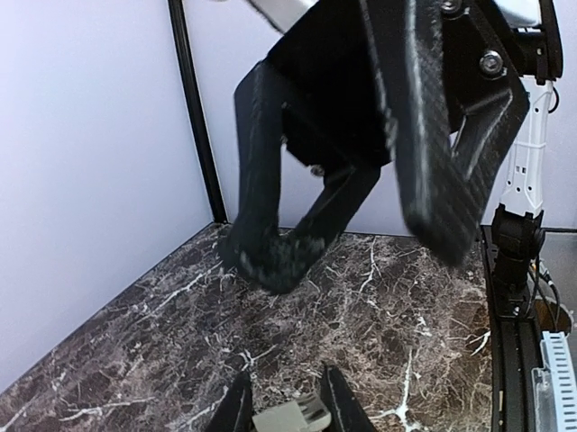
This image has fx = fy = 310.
the spot at pixel (x=116, y=370) to the spot at pixel (x=508, y=145) dist (cm) = 54.2
the spot at pixel (x=114, y=380) z distance from camera (cm) = 38.9
farther object (the spot at pixel (x=116, y=370) | the spot at pixel (x=202, y=212)) = spot at pixel (x=202, y=212)
the spot at pixel (x=162, y=23) vs the spot at pixel (x=508, y=145) nearer = spot at pixel (x=508, y=145)
the spot at pixel (x=114, y=380) to the spot at pixel (x=202, y=212) dist (cm) = 58.8
the spot at pixel (x=309, y=338) range from camera (cm) = 43.5
